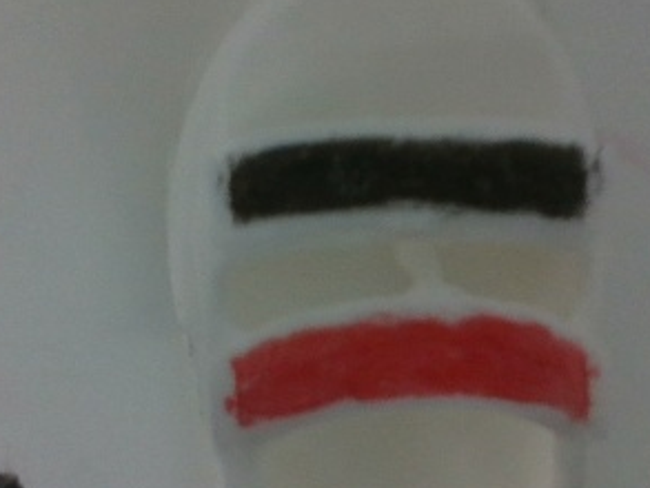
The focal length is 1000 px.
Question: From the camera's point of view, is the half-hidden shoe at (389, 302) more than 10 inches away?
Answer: no

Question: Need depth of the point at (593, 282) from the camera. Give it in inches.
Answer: 6.4 inches

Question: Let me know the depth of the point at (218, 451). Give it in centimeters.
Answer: 13.1 centimeters

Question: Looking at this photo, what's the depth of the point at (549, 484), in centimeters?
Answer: 16.6 centimeters

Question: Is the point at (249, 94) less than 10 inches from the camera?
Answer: yes

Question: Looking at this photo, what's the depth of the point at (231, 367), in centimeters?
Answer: 12.8 centimeters

